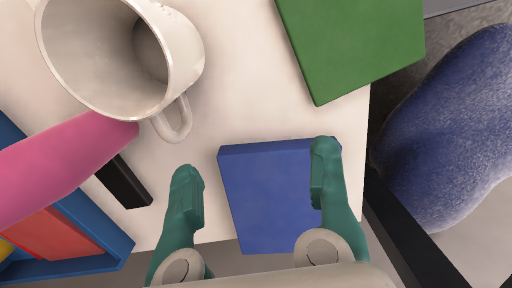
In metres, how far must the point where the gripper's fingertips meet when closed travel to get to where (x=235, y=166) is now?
0.11

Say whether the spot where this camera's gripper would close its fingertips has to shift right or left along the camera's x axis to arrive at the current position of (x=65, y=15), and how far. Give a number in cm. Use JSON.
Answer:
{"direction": "left", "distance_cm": 11.3}

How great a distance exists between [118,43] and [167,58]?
9.5cm

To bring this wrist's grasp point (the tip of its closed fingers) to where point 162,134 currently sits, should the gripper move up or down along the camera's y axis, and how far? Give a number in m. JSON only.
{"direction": "up", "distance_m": 0.020}

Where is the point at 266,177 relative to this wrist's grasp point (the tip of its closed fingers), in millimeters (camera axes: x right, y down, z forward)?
(15, 30, 113)

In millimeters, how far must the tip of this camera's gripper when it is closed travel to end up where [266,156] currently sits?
97

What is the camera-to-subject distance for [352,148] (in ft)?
0.80

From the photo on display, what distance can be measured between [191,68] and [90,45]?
0.07m

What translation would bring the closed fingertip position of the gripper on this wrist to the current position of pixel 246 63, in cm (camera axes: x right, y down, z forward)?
(-0.9, -9.7, 6.9)

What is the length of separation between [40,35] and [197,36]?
10.0 cm

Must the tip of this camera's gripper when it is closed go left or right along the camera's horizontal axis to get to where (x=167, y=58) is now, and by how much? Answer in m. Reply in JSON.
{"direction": "left", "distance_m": 0.051}

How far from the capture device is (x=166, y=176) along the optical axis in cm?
27.4

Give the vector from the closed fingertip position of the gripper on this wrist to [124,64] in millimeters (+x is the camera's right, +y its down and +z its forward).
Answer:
(-120, -86, 46)

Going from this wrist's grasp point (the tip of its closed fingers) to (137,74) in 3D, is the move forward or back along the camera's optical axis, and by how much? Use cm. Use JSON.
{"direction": "forward", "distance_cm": 5.7}

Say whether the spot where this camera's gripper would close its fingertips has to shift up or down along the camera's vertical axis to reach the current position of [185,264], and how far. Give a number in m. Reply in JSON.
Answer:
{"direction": "down", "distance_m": 0.030}

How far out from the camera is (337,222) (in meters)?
0.07

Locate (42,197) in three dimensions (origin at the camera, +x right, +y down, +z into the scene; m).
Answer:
(-0.152, 0.038, 0.130)

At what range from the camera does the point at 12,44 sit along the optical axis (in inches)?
7.30

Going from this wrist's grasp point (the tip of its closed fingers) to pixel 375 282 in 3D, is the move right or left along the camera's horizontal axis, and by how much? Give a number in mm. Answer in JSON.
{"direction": "right", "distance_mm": 25}

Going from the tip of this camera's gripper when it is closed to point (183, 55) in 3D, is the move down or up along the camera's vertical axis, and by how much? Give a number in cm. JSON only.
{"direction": "up", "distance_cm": 7.5}
